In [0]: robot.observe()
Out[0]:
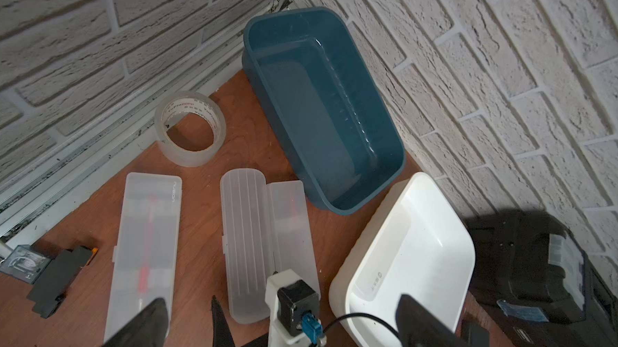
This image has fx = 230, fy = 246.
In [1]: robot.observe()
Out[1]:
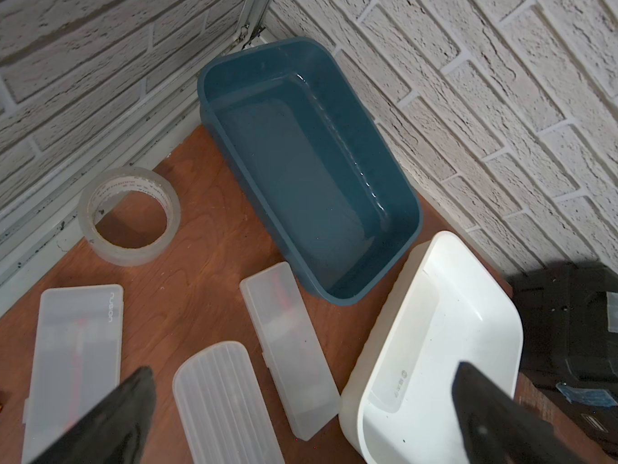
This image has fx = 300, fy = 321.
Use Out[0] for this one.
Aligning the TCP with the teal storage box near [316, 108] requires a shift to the right.
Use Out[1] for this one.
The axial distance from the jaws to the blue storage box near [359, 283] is twenty-seven centimetres.
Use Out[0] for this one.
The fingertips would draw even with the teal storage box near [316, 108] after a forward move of forty-four centimetres.
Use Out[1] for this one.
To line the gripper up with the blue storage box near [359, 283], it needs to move seven centimetres right.
